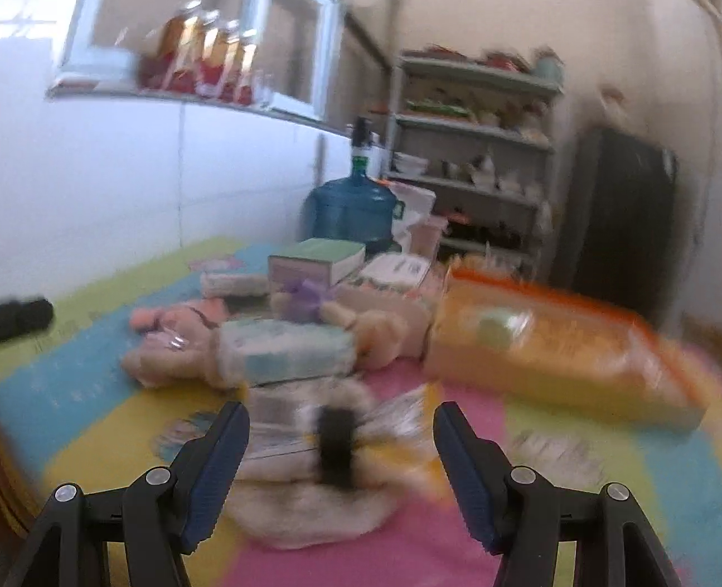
lens-to-surface at (290,386) distance:
18.2 cm
the surface at (504,331) distance from lens:
28.5 cm
spatial distance the surface at (449,520) to the surface at (484,62):
220.2 cm
